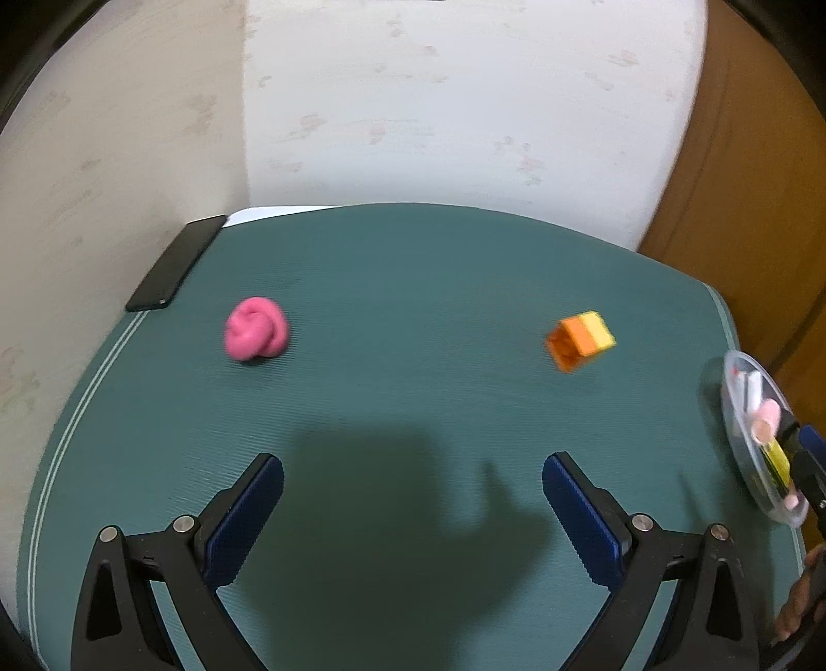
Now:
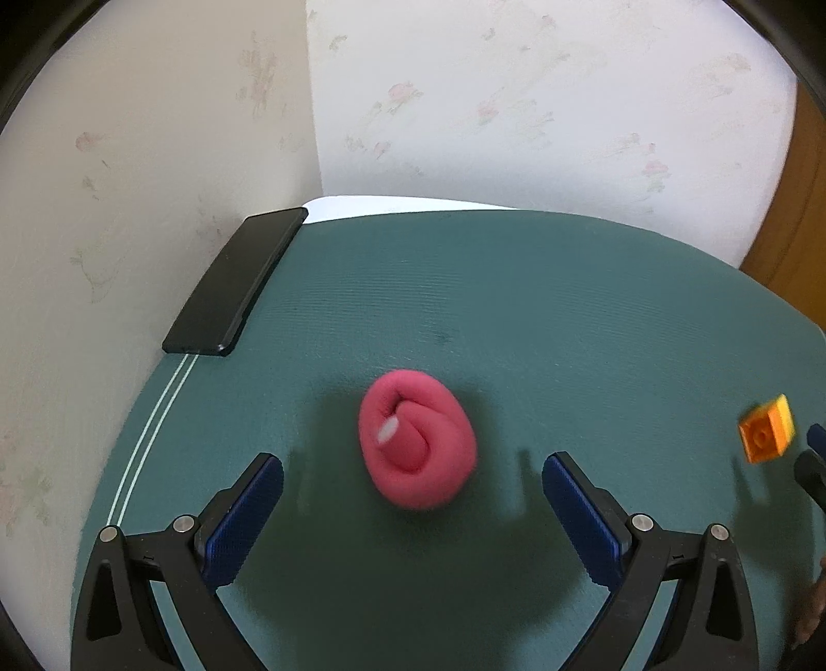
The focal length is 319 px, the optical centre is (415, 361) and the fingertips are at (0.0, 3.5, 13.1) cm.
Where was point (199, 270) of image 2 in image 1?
[152, 259]
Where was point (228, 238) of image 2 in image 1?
[173, 238]
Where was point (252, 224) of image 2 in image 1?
[190, 228]
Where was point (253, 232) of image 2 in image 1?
[189, 233]
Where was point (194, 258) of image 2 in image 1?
[149, 250]
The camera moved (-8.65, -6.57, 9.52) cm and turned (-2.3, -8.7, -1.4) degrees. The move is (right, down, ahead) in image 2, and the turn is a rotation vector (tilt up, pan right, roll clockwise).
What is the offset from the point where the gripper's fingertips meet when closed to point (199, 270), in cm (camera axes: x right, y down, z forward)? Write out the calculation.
Same point in image 1: (152, 259)
Lens distortion: too large to triangulate
Depth by eye: about 21.7 cm
Right of the camera: about -18.2 cm
Down from the camera: about -7.7 cm
From the fingertips = (right, down, depth) - fingertips = (-18.2, -7.7, 21.7) - (0.0, 3.5, 13.1) = (-18.2, -11.2, 8.6) cm
Between the fingers? no
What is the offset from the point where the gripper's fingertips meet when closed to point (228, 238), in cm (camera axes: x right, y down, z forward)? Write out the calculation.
Same point in image 1: (173, 238)
Lens distortion: too large to triangulate
Depth by eye: about 24.7 cm
Right of the camera: about -17.6 cm
Down from the camera: about -11.6 cm
From the fingertips = (right, down, depth) - fingertips = (-17.6, -11.6, 24.7) - (0.0, 3.5, 13.1) = (-17.6, -15.1, 11.6) cm
Between the fingers? no
